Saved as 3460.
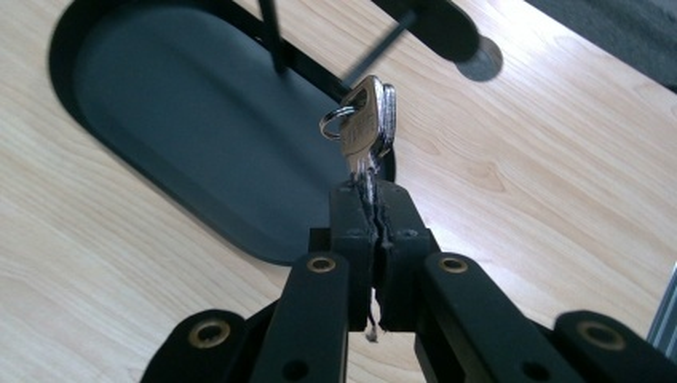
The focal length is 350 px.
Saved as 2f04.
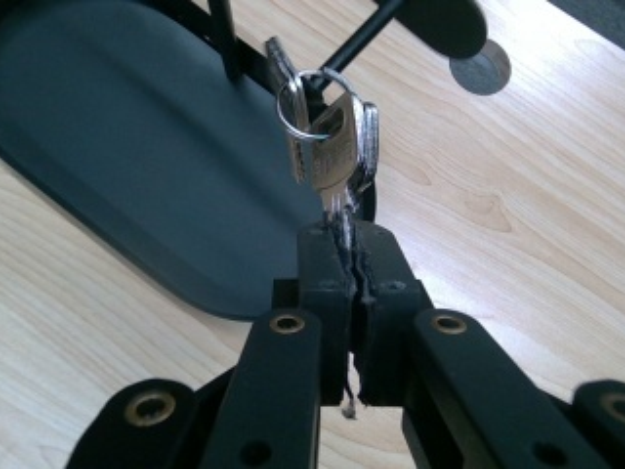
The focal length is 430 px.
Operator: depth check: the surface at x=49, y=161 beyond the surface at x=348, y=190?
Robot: Yep
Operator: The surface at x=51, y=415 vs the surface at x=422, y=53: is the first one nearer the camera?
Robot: Yep
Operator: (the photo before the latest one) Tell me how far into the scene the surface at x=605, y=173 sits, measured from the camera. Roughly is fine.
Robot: The camera's distance to the surface at x=605, y=173 comes out to 32 centimetres.
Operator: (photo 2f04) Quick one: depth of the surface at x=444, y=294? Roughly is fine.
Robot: Relative to the camera, the surface at x=444, y=294 sits at a depth of 29 centimetres.
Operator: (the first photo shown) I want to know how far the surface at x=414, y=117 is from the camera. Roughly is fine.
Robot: The range from the camera to the surface at x=414, y=117 is 31 centimetres.
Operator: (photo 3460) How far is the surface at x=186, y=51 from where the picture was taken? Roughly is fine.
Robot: The z-distance from the camera to the surface at x=186, y=51 is 30 centimetres.
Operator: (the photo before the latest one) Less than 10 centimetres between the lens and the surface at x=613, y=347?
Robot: Yep
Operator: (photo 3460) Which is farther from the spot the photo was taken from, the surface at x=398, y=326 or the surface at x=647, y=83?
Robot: Of the surface at x=398, y=326 and the surface at x=647, y=83, the one sitting further away is the surface at x=647, y=83.
